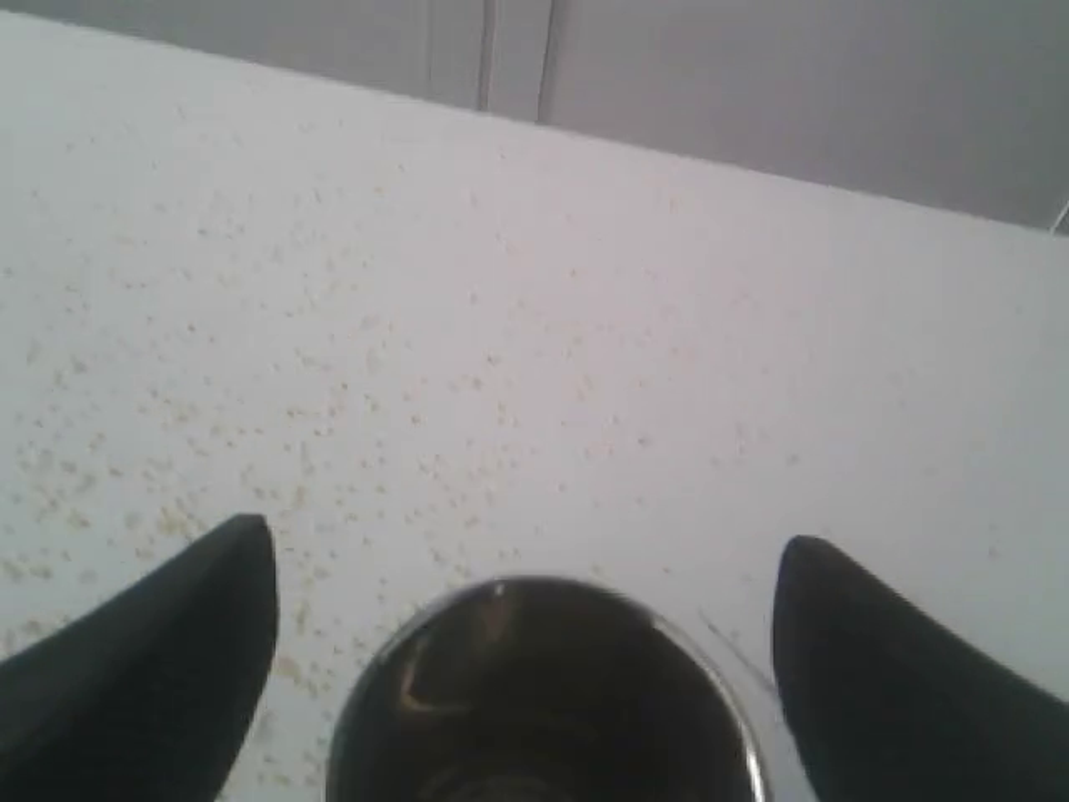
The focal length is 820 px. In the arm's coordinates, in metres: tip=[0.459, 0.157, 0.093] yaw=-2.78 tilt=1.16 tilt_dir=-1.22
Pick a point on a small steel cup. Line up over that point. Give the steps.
Small steel cup: at (528, 689)
Going straight down, the gripper lands at: (508, 748)
Gap right in the image: about 0.003 m
Gap up in the image: about 0.006 m
Image right, in the arm's axes = (cos(yaw), sin(yaw)) = (cos(-2.78), sin(-2.78)) = (-0.935, -0.354)
Image up, in the arm's axes = (-sin(yaw), cos(yaw)) = (0.354, -0.935)
Move = gap right * image right + gap up * image up = 0.003 * (-0.935, -0.354) + 0.006 * (0.354, -0.935) = (-0.001, -0.007) m
New position = tip + move = (0.459, 0.157) + (-0.001, -0.007) = (0.458, 0.150) m
Distance to move = sqrt((-0.001)^2 + (-0.007)^2) = 0.007 m
Lined up before moving (within 0.02 m)? 0.007 < 0.02, so yes
